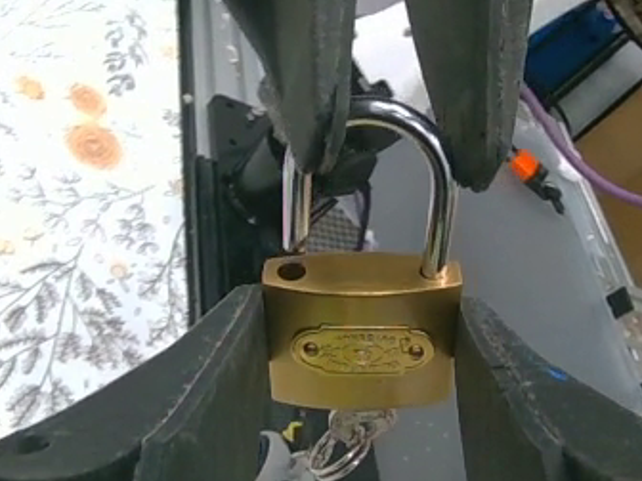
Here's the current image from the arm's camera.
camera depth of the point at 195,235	0.510 m
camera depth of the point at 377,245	0.629 m
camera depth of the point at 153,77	0.579 m
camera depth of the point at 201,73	0.619 m
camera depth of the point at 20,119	0.482 m
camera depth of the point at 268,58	0.131 m
